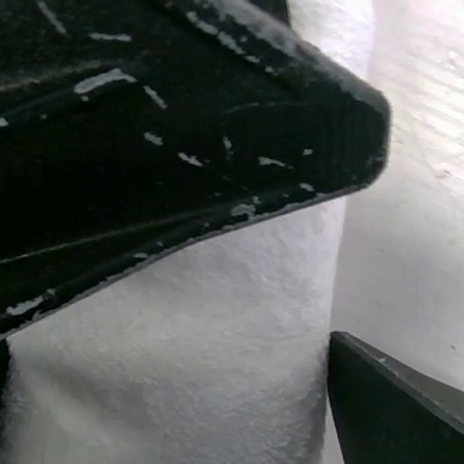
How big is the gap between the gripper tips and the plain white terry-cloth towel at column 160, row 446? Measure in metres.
0.032 meters
